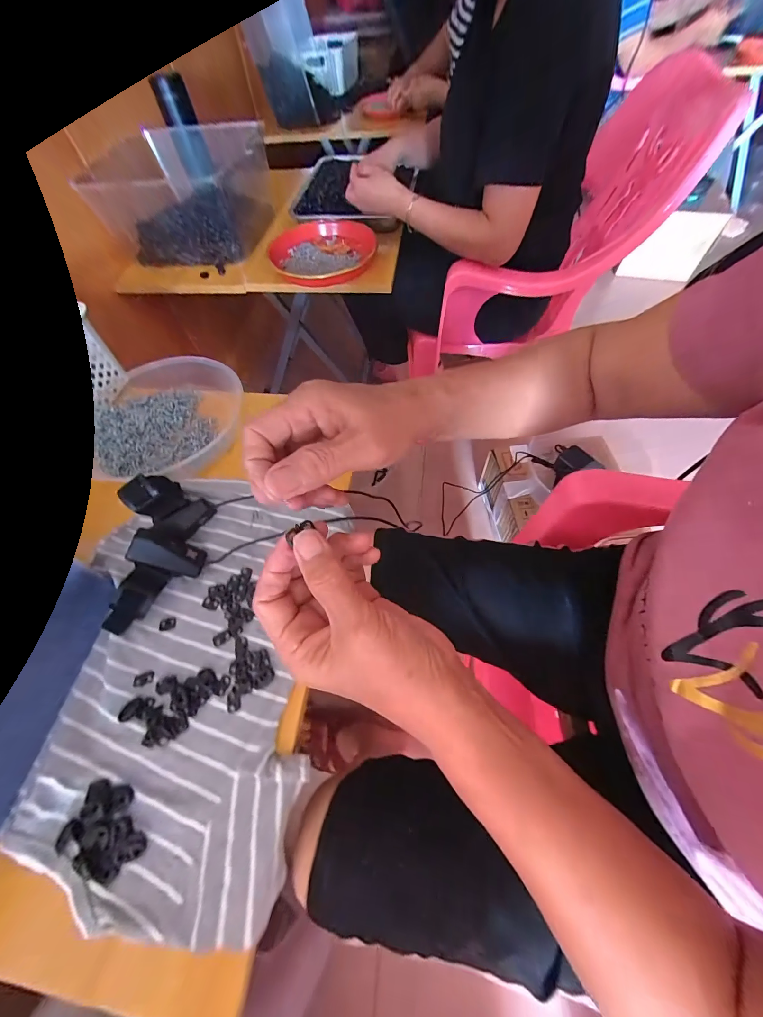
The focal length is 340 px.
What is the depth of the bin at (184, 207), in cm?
73.5
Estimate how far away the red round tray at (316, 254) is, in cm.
68.3
